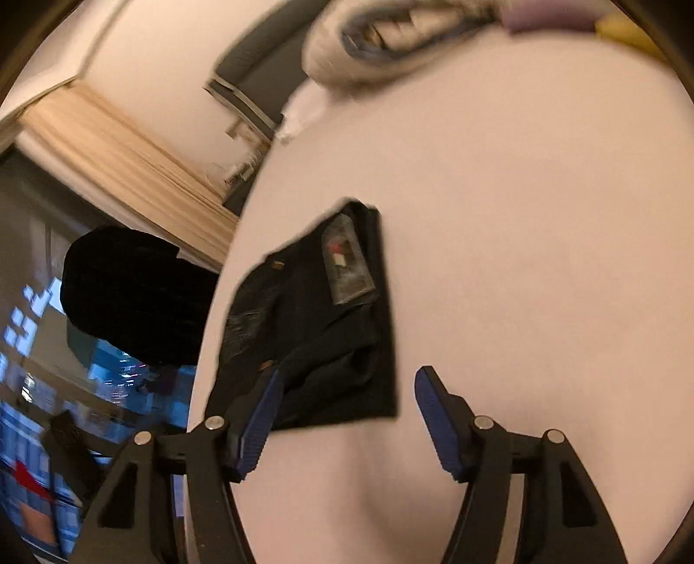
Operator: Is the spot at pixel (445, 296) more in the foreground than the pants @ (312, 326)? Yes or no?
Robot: yes
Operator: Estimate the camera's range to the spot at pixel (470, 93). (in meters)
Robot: 0.331 m
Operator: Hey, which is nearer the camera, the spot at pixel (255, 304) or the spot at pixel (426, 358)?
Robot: the spot at pixel (426, 358)
